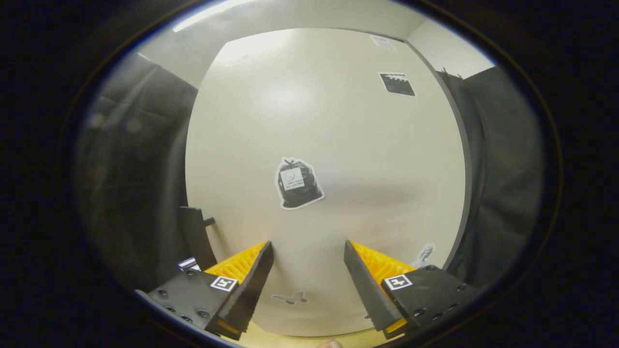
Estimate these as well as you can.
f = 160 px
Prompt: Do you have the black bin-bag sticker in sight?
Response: yep

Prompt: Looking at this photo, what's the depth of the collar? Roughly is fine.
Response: not in view

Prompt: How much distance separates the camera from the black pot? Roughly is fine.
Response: can't see any black pot

